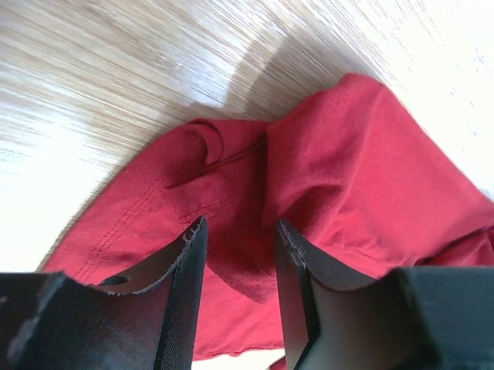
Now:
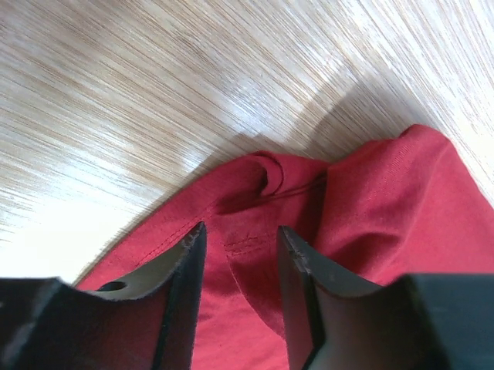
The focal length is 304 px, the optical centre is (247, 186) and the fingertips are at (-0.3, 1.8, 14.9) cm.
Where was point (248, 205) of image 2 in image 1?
[195, 175]
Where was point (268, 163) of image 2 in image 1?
[206, 130]
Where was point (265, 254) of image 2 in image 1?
[220, 221]
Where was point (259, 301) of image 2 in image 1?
[221, 266]
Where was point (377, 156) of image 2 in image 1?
[309, 111]
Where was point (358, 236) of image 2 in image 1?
[303, 190]
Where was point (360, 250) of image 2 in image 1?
[306, 204]
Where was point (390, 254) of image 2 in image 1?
[336, 204]
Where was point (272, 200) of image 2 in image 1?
[218, 166]
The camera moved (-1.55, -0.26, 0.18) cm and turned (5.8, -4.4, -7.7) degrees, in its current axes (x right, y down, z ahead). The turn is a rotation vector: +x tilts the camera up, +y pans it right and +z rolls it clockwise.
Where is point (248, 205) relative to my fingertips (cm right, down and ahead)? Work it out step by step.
In image 1: (195, 175)
Lens distortion: small
With the camera's turn undone = (195, 175) rotated by (-5.8, 4.4, 7.7) degrees = (219, 200)
Shift in x = 219 − 248 = -29 px
Pixels from centre = 219 − 247 = -28 px
Depth = (focal length × move right − pixels from centre × move ahead) / shift = (304 × (-1.55) − (-28) × 0.18) / (-29) = (-471.2 − (-5.04)) / (-29) = -466.16 / (-29) = 16.1 cm
Right of the camera = (x − centre x) × depth / focal length = (248 − 247) × 16.1 / 304 = 0.1 cm
Down from the camera = (y − centre y) × depth / focal length = (205 − 186) × 16.1 / 304 = 1.0 cm
From the fingertips = (right, down, depth) − fingertips = (0.1, 1.0, 16.1) − (-0.3, 1.8, 14.9) = (0.4, -0.8, 1.2) cm
Would closing now pinch that exact spot? maybe
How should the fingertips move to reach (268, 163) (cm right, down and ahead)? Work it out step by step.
In image 1: (206, 130)
Lens distortion: small
With the camera's turn undone = (206, 130) rotated by (-5.8, 4.4, 7.7) degrees = (236, 158)
Shift in x = 236 − 268 = -32 px
Pixels from centre = 236 − 247 = -11 px
Depth = (focal length × move right − pixels from centre × move ahead) / shift = (304 × (-1.55) − (-11) × 0.18) / (-32) = (-471.2 − (-1.98)) / (-32) = -469.22 / (-32) = 14.7 cm
Right of the camera = (x − centre x) × depth / focal length = (268 − 247) × 14.7 / 304 = 1.0 cm
Down from the camera = (y − centre y) × depth / focal length = (163 − 186) × 14.7 / 304 = -1.1 cm
From the fingertips = (right, down, depth) − fingertips = (1.0, -1.1, 14.7) − (-0.3, 1.8, 14.9) = (1.3, -2.9, -0.2) cm
Would closing now pinch that exact spot? no
